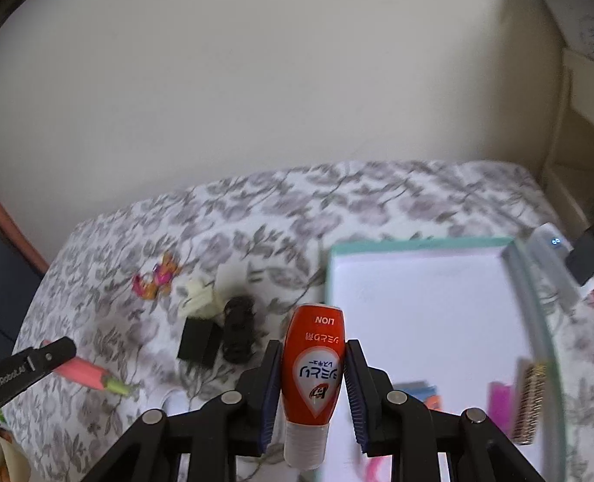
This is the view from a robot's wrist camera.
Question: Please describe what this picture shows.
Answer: A black robot gripper holds an upside-down orange-red bottle with a white cap over a flower-patterned surface, with a white tray with a green rim and several small objects around it.

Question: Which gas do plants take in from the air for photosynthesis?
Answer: Plants take in carbon dioxide for photosynthesis.

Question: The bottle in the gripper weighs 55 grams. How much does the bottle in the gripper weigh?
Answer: The bottle weighs 55 grams.

Question: Depth reading at the floral blanket at pixel (262, 215)?
Answer: 407 millimetres

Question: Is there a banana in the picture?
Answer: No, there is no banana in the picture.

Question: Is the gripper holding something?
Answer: Yes, the gripper is holding a bottle.

